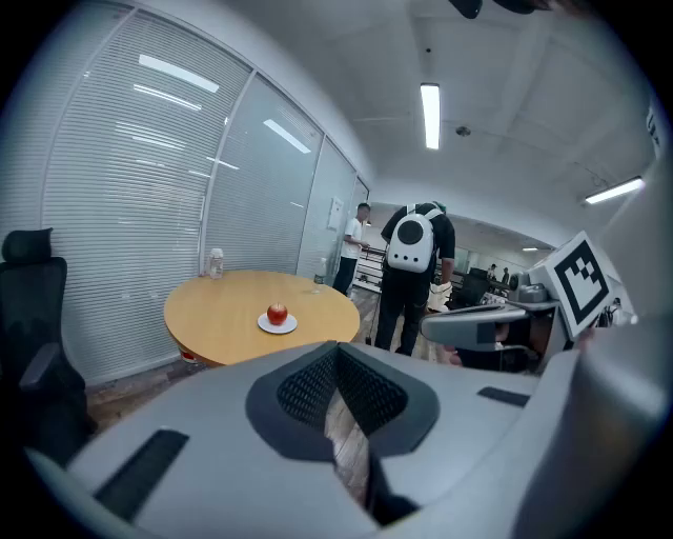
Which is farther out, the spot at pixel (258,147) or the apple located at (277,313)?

It would be the spot at pixel (258,147).

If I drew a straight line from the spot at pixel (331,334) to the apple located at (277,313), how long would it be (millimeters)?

Looks like 223 millimeters.

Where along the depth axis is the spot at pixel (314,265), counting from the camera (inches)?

The camera is 89.6 inches from the spot at pixel (314,265).

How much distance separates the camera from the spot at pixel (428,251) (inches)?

I'd say 38.5 inches.

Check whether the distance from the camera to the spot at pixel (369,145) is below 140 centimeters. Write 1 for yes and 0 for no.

0

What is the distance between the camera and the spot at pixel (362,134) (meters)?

Depth: 2.421 meters.

